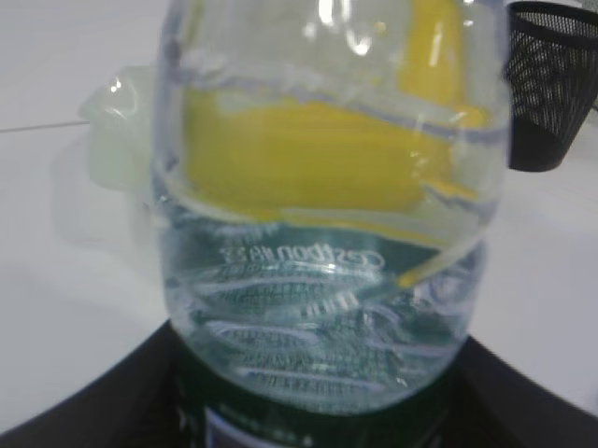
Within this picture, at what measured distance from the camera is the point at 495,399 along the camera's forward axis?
0.240 ft

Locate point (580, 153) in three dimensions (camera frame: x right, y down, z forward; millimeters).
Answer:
(228, -45, 376)

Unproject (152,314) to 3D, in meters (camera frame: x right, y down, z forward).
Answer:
(-0.068, 0.049, 0.214)

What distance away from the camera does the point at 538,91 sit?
1.046ft

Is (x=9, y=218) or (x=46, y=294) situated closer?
(x=46, y=294)

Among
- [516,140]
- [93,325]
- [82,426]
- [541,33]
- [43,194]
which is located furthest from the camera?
[516,140]

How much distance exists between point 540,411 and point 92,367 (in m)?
0.175

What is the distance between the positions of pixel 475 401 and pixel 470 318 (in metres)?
0.166

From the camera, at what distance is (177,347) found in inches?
3.59

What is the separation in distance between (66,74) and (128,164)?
0.696ft

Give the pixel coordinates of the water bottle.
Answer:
(327, 234)

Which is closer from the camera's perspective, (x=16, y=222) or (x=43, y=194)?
(x=16, y=222)

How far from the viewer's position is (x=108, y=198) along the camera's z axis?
0.276m

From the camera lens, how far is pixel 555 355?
21.7 centimetres

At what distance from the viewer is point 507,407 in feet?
0.233

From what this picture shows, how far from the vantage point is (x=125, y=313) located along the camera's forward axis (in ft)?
0.698

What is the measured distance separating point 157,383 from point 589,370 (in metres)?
0.211

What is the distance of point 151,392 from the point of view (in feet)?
0.250
